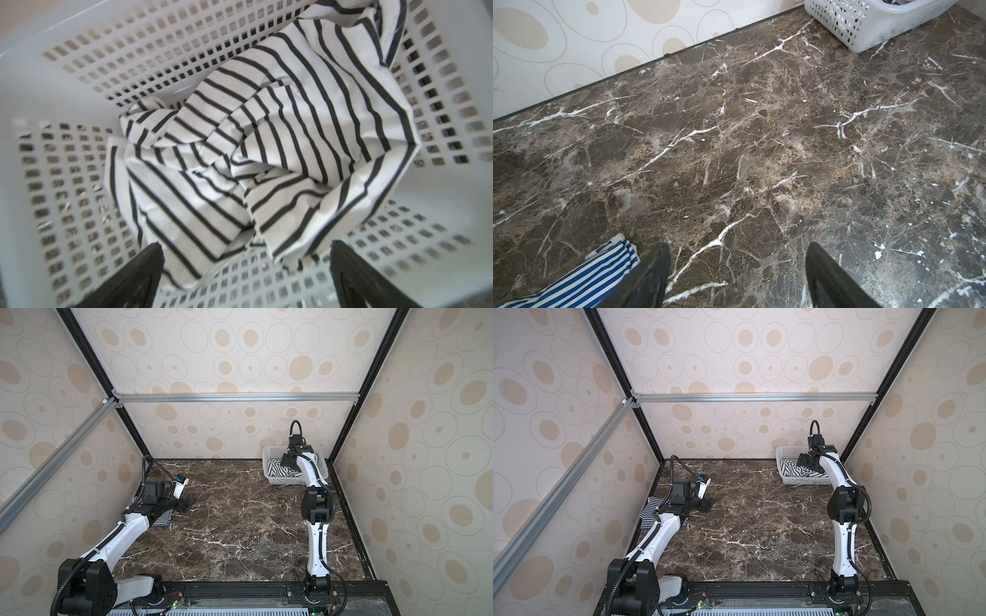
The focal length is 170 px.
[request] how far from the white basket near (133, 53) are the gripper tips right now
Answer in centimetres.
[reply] 18.9 centimetres
